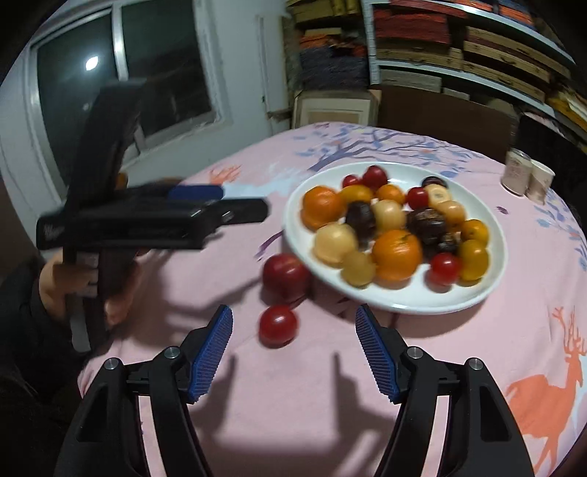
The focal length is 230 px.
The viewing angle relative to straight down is 50°.
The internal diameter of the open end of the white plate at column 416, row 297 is 25.1 centimeters.
